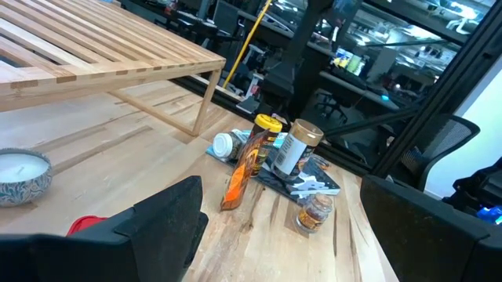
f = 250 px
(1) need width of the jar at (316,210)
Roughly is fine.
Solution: ~4 centimeters
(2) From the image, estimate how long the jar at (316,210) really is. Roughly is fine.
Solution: ~7 centimeters
